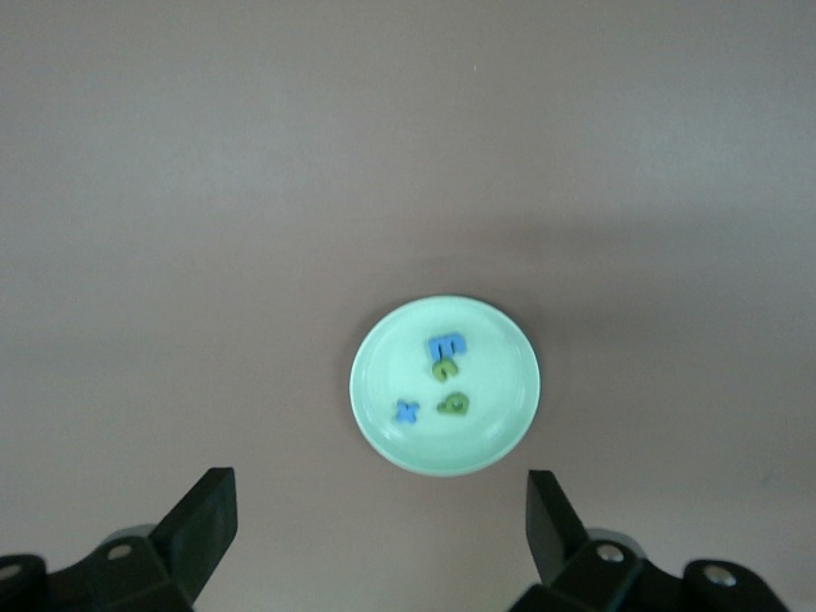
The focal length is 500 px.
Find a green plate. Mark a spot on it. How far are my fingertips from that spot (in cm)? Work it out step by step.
Where the fingertips would meet: pixel (381, 498), depth ≈ 16.4 cm
Green plate: pixel (449, 420), depth ≈ 55.3 cm
Ahead = object depth - fingertip depth = 55.3 - 16.4 = 38.9 cm
Right of the fingertips ≈ 5.2 cm
Down from the fingertips ≈ 5.9 cm
Distance = √(ahead² + right² + down²) = √(38.9² + 5.2² + 5.9²) = 39.7 cm
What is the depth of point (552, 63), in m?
0.471
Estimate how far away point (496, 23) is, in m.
0.463
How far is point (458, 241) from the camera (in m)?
0.511
